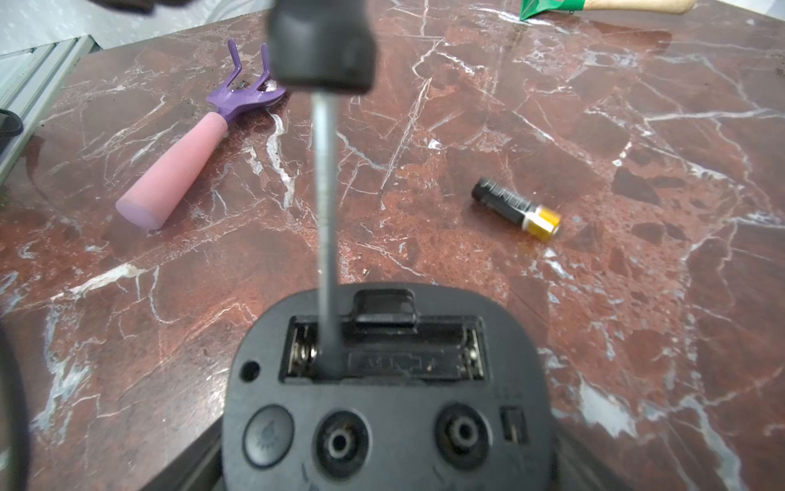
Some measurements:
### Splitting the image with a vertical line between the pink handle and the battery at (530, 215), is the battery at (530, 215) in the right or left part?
right

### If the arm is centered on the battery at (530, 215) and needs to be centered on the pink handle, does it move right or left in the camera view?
left

